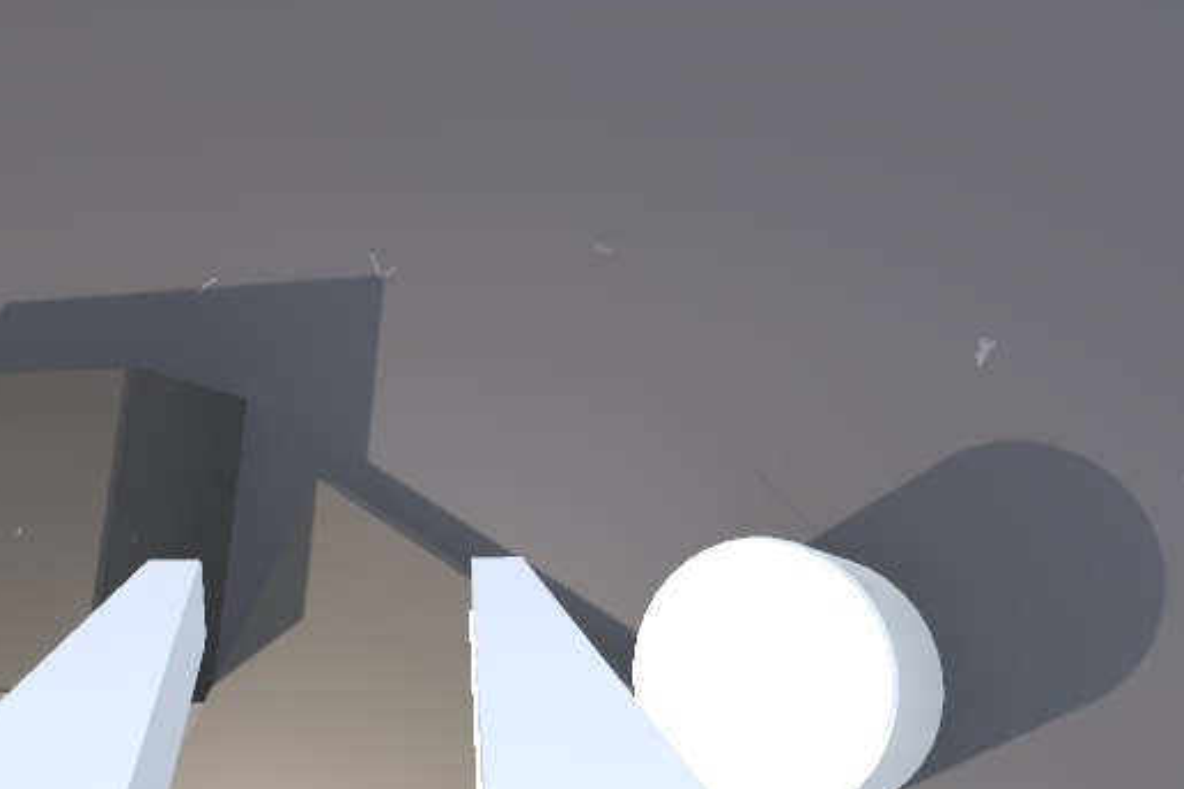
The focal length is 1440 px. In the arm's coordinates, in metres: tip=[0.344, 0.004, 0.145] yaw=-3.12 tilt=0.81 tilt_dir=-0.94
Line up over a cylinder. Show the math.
Cylinder: pixel (789, 675)
Going straight down, the gripper lands at: (693, 640)
Error right in the image ≈ 0.026 m
Error up in the image ≈ -0.007 m
Image right, in the arm's axes = (cos(yaw), sin(yaw)) = (cos(-3.12), sin(-3.12)) = (-1.000, -0.022)
Image up, in the arm's axes = (-sin(yaw), cos(yaw)) = (0.022, -1.000)
Move = error right × image right + error up × image up = 0.026 × (-1.000, -0.022) + (-0.007) × (0.022, -1.000) = (-0.026, 0.006) m
Goal = tip + move = (0.344, 0.004) + (-0.026, 0.006) = (0.318, 0.010) m
Length of the move = √((-0.026)² + 0.006²) = 0.027 m
Lined up already (within 0.02 m)? 0.027 ≥ 0.02, so no
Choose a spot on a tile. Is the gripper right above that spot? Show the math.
Tile: pixel (343, 672)
Going straight down, the gripper lands at: (693, 640)
Error right in the image ≈ -0.065 m
Error up in the image ≈ -0.003 m
Image right, in the arm's axes = (cos(yaw), sin(yaw)) = (cos(-3.12), sin(-3.12)) = (-1.000, -0.022)
Image up, in the arm's axes = (-sin(yaw), cos(yaw)) = (0.022, -1.000)
Move = error right × image right + error up × image up = -0.065 × (-1.000, -0.022) + (-0.003) × (0.022, -1.000) = (0.065, 0.004) m
Goal = tip + move = (0.344, 0.004) + (0.065, 0.004) = (0.409, 0.008) m
Length of the move = √(0.065² + 0.004²) = 0.065 m
Lined up (within 0.02 m)? 0.065 ≥ 0.02, so no
